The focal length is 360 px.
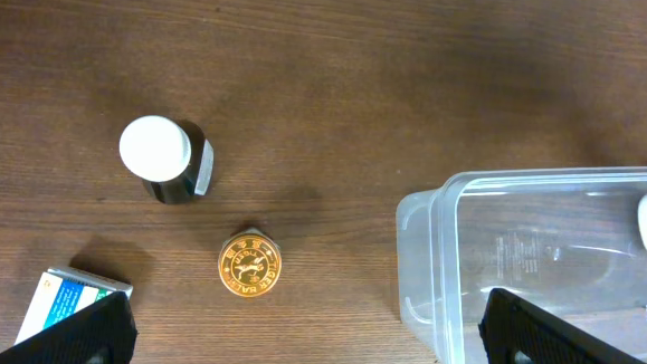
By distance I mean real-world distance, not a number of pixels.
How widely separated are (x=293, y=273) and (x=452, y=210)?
136mm

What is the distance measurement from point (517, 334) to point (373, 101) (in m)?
0.249

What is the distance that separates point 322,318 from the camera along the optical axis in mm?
286

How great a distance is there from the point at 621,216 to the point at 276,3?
0.370m

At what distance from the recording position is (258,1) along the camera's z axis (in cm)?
29.5

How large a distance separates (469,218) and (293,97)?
182mm

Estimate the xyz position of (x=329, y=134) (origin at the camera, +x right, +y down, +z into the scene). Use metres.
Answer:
(0.004, -0.039, 0.298)

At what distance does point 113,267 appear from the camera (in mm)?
258

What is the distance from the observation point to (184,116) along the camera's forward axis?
0.277 meters

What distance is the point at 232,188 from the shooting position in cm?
28.0

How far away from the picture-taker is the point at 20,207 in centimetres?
24.9

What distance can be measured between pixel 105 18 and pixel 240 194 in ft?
0.559

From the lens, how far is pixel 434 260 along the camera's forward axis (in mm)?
211

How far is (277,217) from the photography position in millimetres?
285

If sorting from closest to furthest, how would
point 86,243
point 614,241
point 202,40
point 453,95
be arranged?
point 86,243 → point 202,40 → point 453,95 → point 614,241

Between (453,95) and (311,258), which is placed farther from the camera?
(453,95)

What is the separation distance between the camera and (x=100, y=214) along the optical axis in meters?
0.259

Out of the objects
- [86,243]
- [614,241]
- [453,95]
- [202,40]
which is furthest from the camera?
[614,241]

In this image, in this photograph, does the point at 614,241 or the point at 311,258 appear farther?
the point at 614,241

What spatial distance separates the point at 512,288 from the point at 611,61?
243 millimetres

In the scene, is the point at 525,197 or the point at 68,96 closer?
the point at 68,96

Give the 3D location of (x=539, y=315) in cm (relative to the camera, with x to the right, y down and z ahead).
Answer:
(4.5, 2.8, 7.7)

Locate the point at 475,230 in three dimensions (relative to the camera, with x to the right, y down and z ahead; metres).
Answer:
(0.131, 0.042, 0.317)
